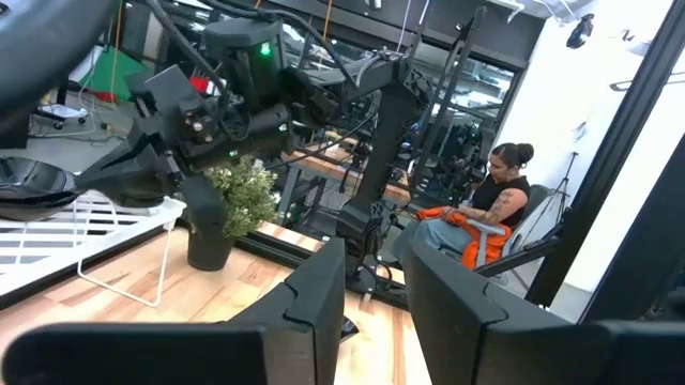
pixel <670, 182> depth: 235 cm
pixel <470, 282> distance from viewpoint: 7 cm
d(pixel <537, 287>, pixel <221, 258>): 57 cm
